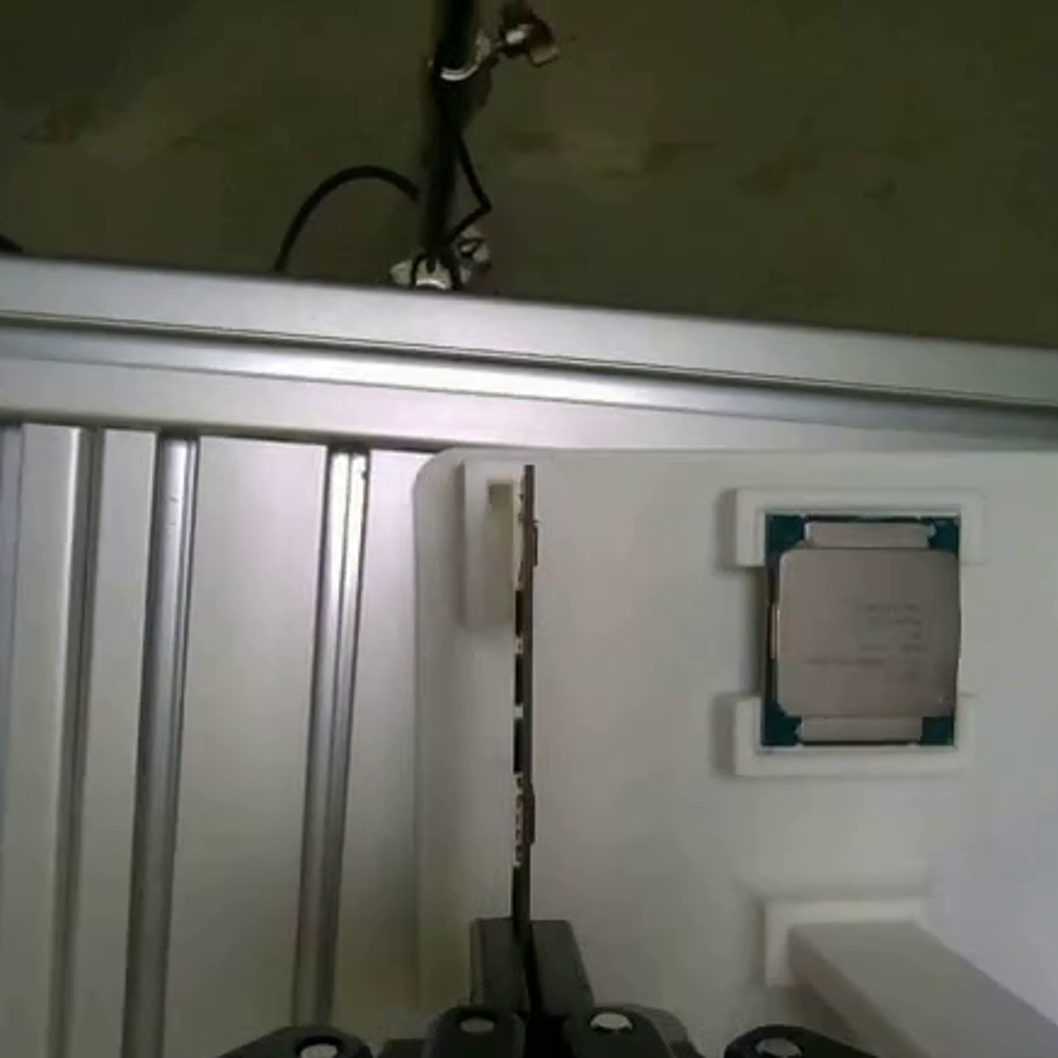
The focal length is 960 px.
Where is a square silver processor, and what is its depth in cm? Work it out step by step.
Pixel: (867, 618)
Opposite edges: (866, 526), (866, 717)
Size in pixels = 717 - 526 = 191 px
Real size ≈ 4.2 cm
Depth = focal length · real size / size in pixels = 960 · 4.2 / 191 = 21.1 cm
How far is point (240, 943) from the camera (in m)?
0.224
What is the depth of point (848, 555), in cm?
20.9
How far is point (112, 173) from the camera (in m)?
1.048
